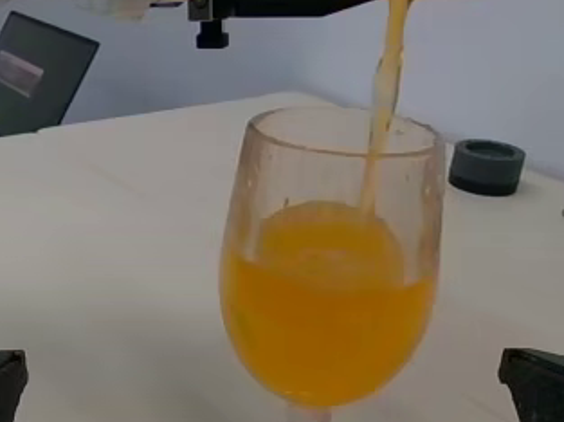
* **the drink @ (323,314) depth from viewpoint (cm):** 21.3
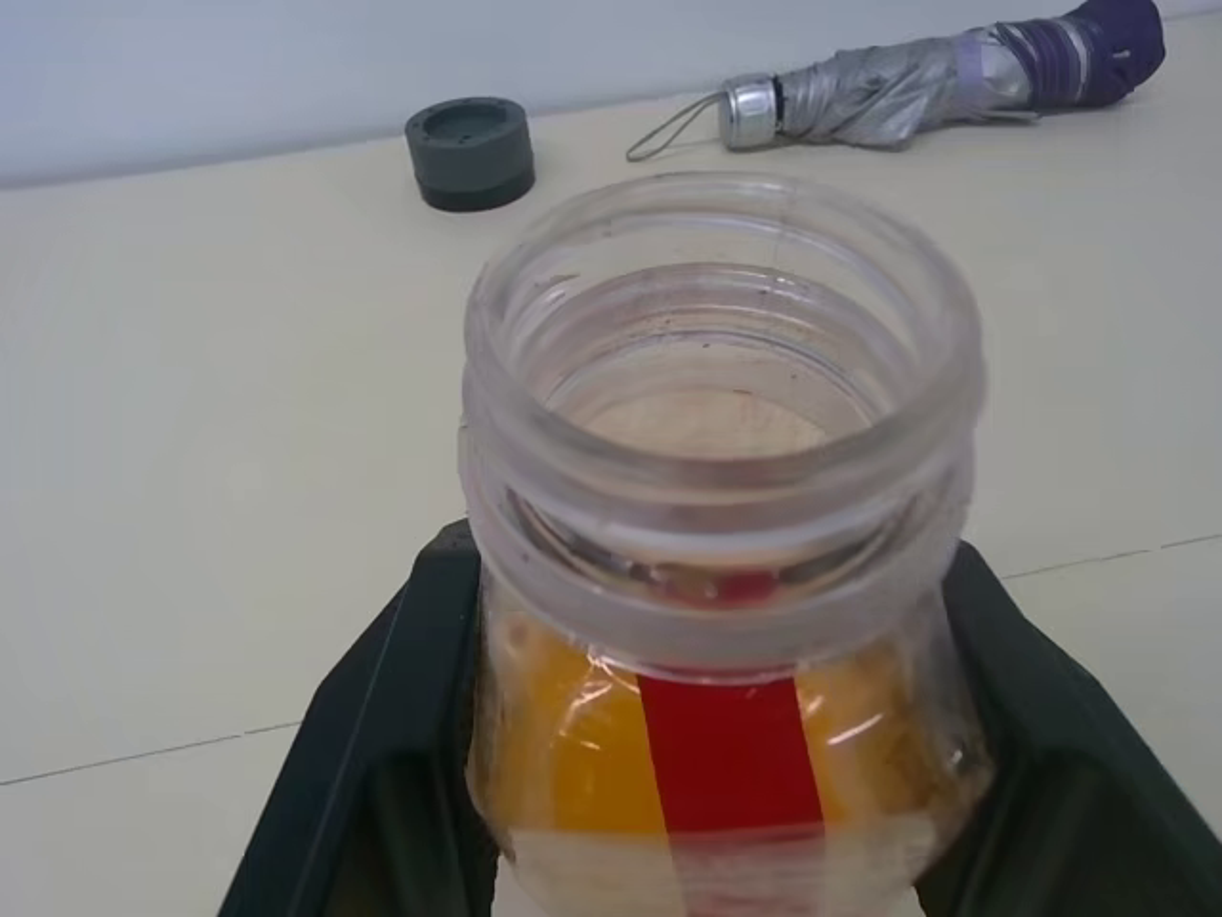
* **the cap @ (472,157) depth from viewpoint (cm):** 39.0
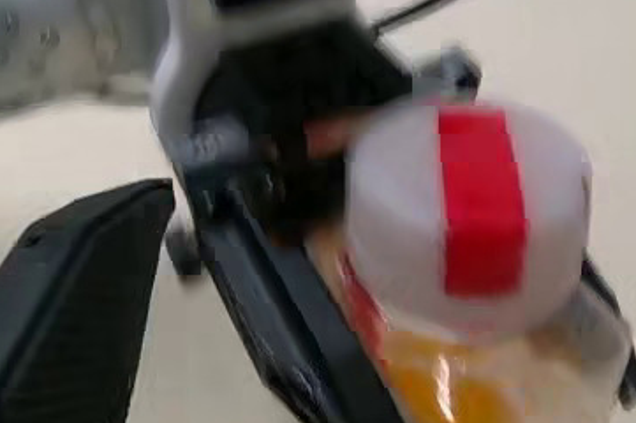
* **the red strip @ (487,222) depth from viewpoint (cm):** 10.2
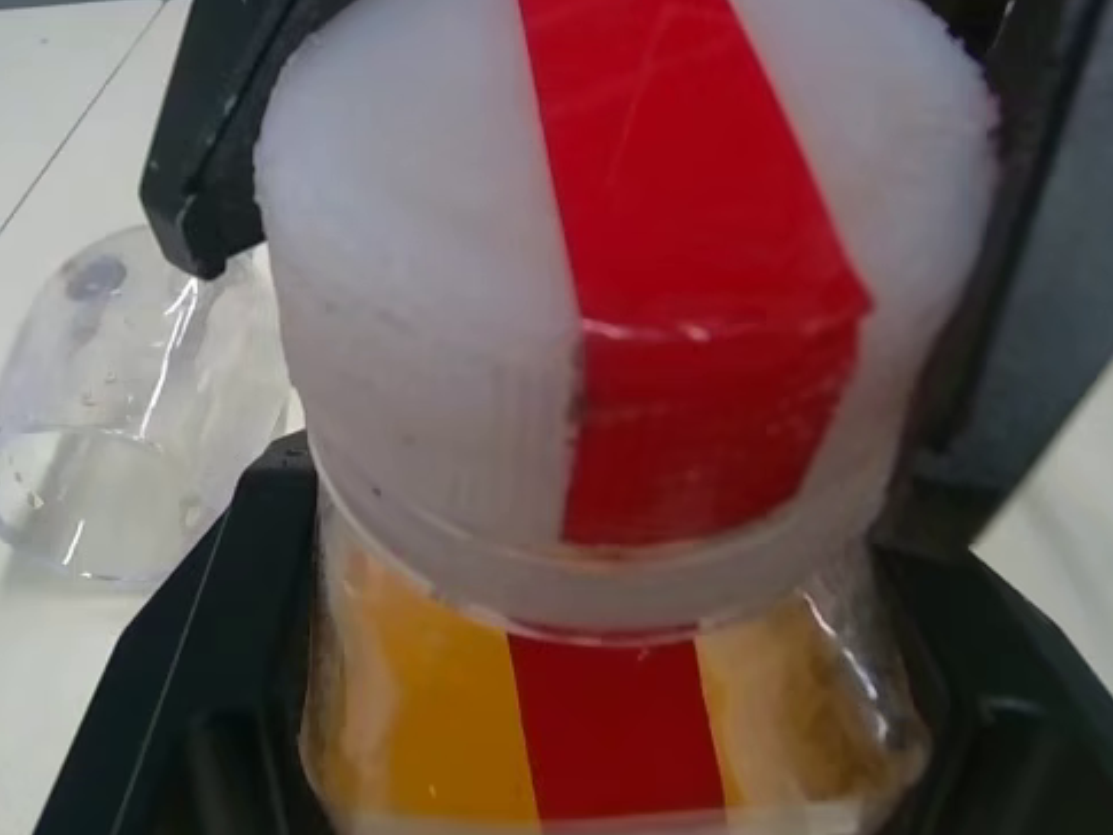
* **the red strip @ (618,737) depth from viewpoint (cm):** 5.9
